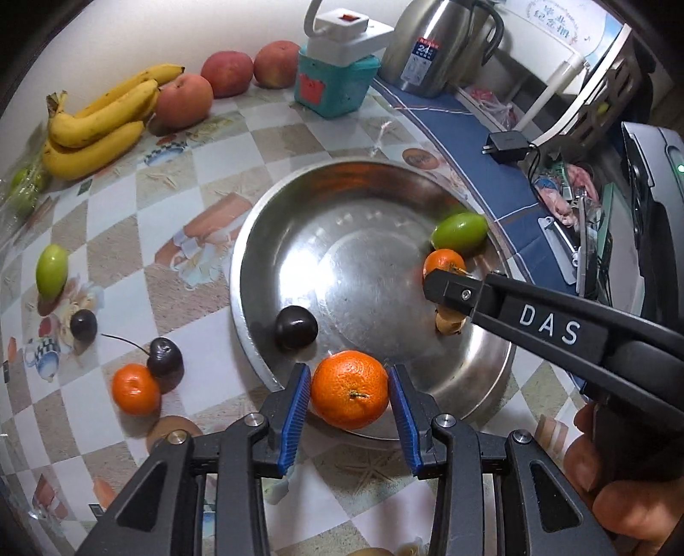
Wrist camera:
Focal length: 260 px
Which is closer to where the photo was taken from, pixel <387, 239> or pixel <546, 149>?
pixel <387, 239>
From this vantage point, how far off is pixel <339, 75> in cm? Number only.
20.7
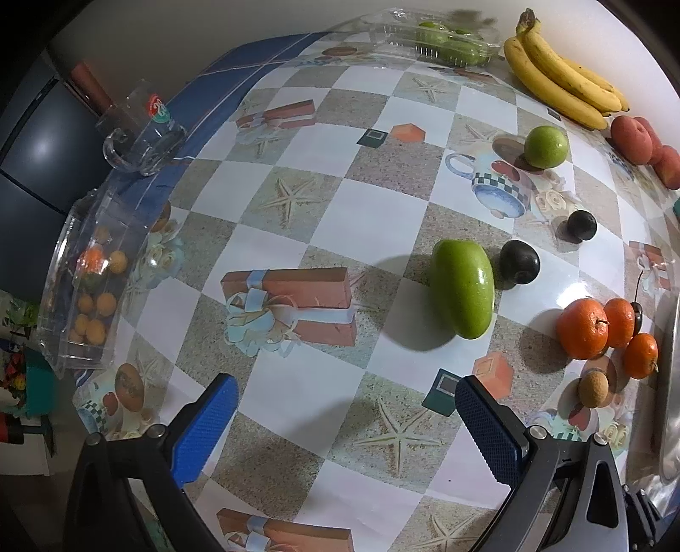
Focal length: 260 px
From this vantage point, how far off is pixel <388, 314> in cm? Number only.
15.7
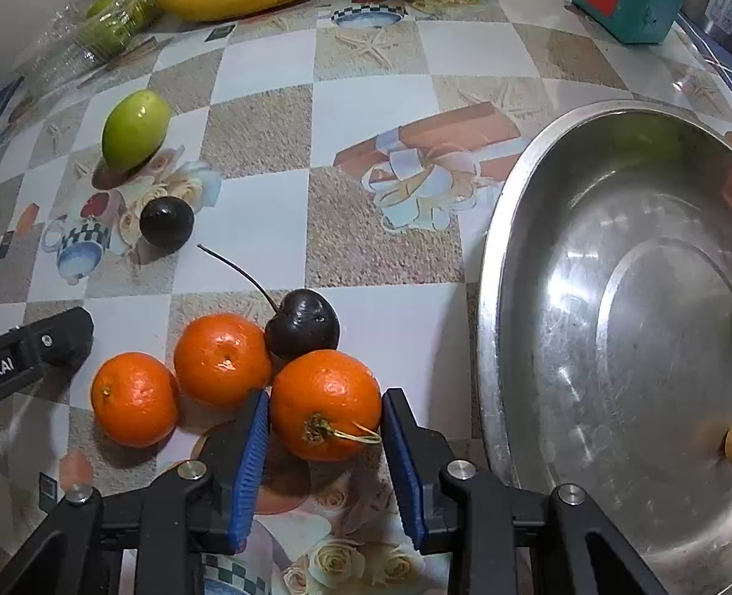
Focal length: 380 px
From this vantage point, how far off is pixel <131, 264> in cm? Number only.
17.4
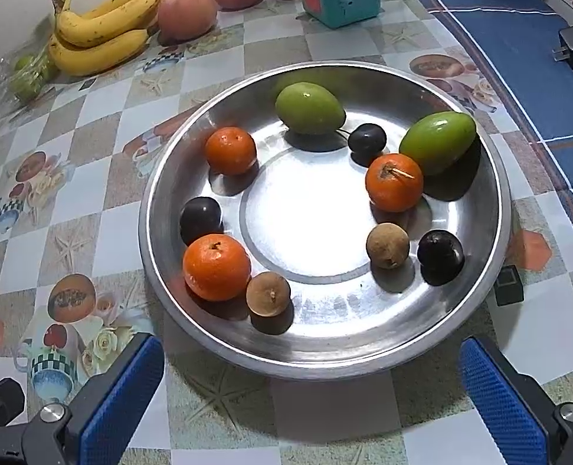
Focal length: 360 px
From this vantage point, how far off is pixel <520, 398> in cm? Number only.
6.8
